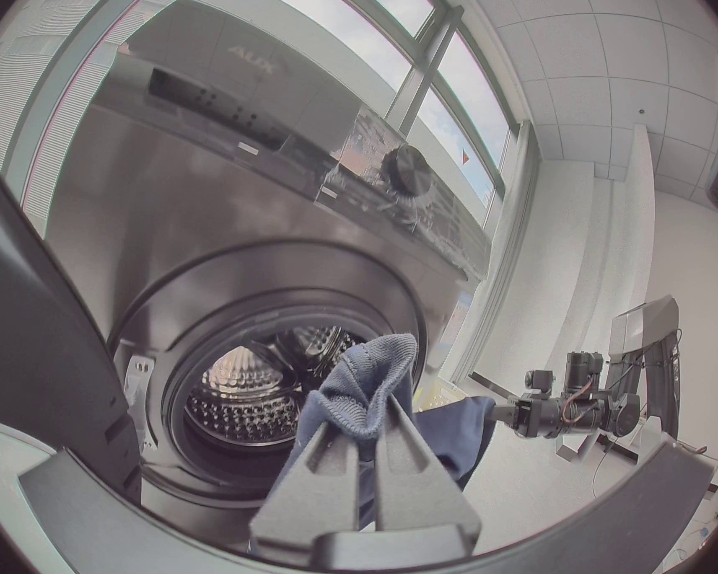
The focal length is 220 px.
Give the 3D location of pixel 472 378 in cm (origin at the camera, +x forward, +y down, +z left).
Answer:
(214.4, 102.5, -124.5)

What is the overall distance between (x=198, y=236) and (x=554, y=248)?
2.741 metres

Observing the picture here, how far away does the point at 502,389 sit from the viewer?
1.897m

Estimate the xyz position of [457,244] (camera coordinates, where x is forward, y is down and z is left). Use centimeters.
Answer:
(30.9, -6.3, -15.1)

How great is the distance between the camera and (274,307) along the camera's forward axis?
0.646ft

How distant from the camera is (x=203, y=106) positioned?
0.104m

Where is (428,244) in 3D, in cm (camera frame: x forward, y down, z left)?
(27.4, -5.5, -9.1)

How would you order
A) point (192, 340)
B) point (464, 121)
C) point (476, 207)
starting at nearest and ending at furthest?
point (192, 340) → point (464, 121) → point (476, 207)

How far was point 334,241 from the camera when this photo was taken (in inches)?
8.07

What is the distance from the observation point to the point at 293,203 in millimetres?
171

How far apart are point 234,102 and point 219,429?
1.449 feet

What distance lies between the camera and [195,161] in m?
0.119

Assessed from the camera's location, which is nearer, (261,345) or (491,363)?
(261,345)

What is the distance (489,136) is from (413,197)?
212.9cm

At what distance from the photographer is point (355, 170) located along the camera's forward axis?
0.595ft

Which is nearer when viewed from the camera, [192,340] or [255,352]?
[192,340]

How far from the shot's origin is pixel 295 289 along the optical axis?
206 mm

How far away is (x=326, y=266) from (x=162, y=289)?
14.9cm

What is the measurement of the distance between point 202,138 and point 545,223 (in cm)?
282.8

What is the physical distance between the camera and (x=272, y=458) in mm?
313

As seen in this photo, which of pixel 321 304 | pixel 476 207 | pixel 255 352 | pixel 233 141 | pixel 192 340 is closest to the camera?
pixel 233 141

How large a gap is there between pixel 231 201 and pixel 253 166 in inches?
1.26

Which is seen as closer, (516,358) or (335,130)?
(335,130)
